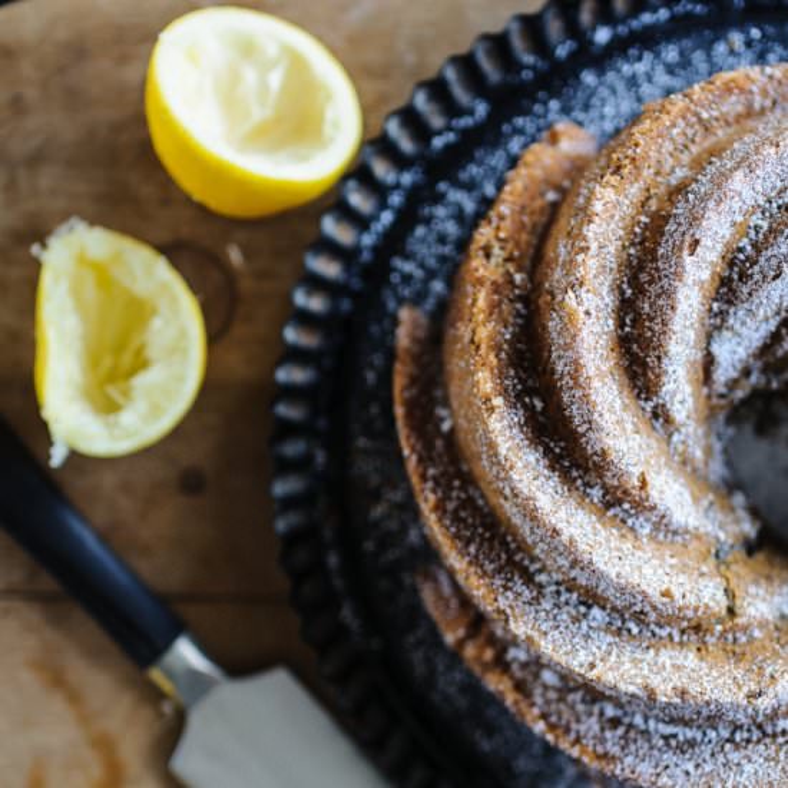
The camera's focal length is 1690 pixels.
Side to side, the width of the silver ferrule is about 0.7 inches.
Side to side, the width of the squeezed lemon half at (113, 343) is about 2.4 inches.
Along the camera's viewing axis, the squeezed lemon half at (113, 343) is 18.7 inches out.
